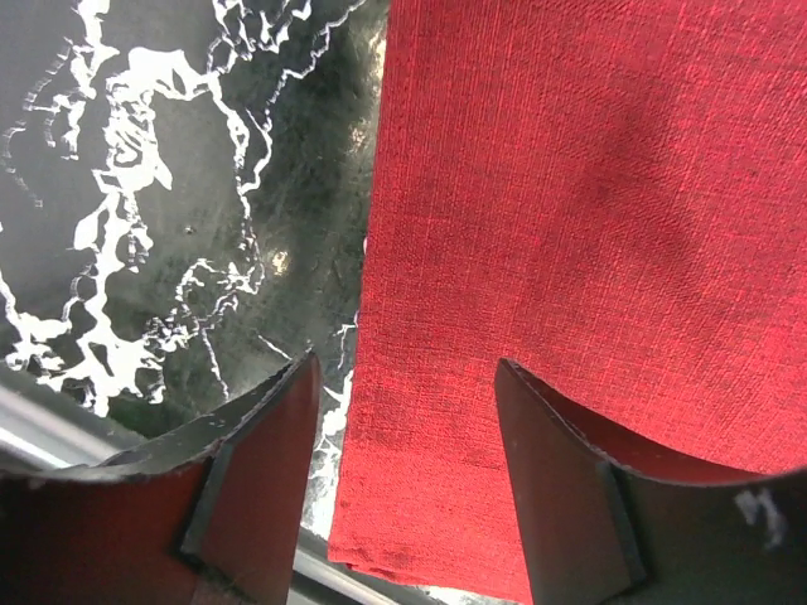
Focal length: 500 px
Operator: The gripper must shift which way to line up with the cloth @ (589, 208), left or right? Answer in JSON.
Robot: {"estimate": "right"}
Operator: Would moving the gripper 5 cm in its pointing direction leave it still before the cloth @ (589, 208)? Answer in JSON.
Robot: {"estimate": false}
